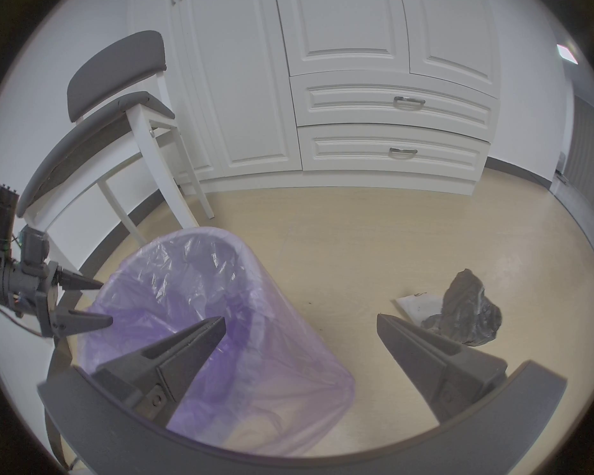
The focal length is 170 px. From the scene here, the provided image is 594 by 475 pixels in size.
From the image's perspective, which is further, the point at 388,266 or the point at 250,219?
the point at 250,219

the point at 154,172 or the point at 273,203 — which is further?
the point at 273,203

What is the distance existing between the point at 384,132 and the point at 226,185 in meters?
0.769

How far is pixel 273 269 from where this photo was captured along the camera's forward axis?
0.429 m

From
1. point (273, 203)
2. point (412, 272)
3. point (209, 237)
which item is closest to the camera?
point (209, 237)

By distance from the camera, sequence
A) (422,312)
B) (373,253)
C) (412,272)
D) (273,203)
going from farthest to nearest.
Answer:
(273,203)
(373,253)
(412,272)
(422,312)

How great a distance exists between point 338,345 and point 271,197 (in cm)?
61.1

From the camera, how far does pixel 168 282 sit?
17.7 centimetres

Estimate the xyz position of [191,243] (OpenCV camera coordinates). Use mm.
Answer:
(-124, 7, 175)

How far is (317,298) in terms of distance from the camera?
0.350 m

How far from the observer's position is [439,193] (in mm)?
569

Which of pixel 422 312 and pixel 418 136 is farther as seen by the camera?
pixel 418 136

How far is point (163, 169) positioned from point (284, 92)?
0.503 m

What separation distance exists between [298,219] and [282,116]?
39.4 cm

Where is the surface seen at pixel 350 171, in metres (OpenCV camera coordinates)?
(0.223, -0.272, 0.639)

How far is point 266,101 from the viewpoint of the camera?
19.56 inches

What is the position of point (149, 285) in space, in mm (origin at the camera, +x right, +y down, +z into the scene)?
(-189, 61, 164)

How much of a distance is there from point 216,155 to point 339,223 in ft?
2.136

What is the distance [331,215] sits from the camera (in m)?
0.557

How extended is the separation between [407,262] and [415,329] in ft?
1.254

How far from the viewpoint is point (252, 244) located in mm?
510

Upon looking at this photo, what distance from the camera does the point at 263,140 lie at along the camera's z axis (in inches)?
24.11

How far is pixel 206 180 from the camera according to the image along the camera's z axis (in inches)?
32.13
